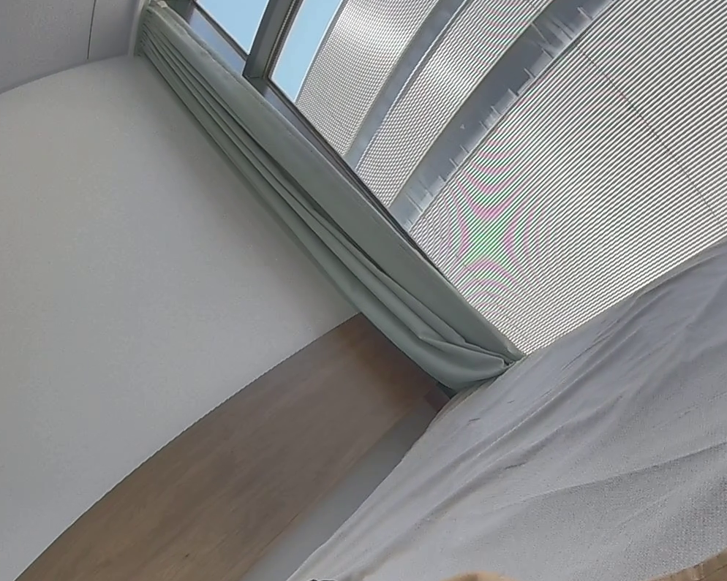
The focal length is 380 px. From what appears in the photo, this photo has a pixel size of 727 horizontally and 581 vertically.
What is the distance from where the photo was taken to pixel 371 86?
1324 mm

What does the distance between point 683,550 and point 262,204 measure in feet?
5.524

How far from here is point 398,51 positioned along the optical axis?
1.203 m

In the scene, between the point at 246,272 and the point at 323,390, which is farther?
the point at 246,272

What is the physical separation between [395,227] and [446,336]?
1.311 feet

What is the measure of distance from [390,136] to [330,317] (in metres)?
0.657

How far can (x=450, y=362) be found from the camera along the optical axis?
1.186 m

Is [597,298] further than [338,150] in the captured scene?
No

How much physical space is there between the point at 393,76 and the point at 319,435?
116.2 centimetres

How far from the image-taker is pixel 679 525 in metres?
0.152

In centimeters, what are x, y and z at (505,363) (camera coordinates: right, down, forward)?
(44.5, 22.2, 113.2)

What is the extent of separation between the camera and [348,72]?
1.361m

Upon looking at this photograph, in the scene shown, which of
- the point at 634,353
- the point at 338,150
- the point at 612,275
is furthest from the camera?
the point at 338,150

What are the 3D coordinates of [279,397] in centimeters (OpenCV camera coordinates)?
(-26.4, 31.1, 115.4)

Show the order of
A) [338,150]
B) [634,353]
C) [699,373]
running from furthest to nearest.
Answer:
1. [338,150]
2. [634,353]
3. [699,373]

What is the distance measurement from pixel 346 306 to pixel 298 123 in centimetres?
75.0

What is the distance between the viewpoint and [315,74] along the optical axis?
5.008ft

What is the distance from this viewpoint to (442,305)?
1213 mm

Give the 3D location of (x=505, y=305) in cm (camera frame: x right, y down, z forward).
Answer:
(44.4, 3.7, 116.3)

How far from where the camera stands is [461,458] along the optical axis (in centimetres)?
64.2

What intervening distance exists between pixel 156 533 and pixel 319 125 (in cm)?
147.5

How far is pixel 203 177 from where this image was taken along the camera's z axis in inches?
63.36

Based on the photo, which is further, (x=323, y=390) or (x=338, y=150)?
(x=338, y=150)
